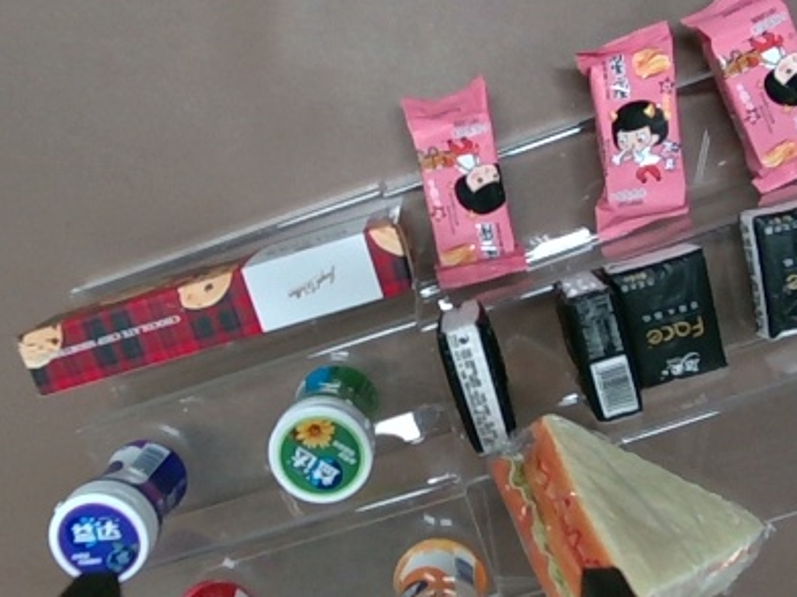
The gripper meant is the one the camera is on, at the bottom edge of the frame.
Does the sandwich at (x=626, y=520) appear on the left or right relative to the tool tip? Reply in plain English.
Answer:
right
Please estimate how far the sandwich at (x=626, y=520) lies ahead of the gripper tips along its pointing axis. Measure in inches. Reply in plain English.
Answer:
It's 7.7 inches.
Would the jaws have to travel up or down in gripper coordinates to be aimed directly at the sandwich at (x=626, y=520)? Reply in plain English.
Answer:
Shift down.
